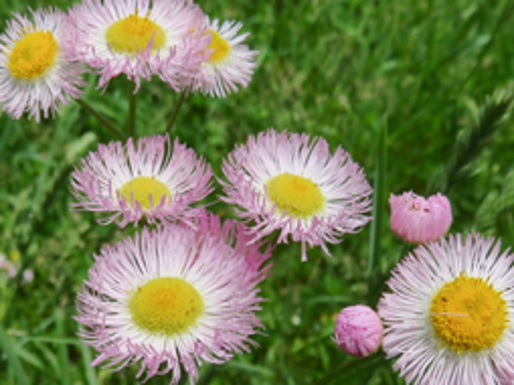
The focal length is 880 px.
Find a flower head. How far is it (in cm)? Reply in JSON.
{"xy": [175, 296], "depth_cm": 11.6}
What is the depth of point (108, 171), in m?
0.127
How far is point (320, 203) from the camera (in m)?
0.130
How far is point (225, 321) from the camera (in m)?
0.115
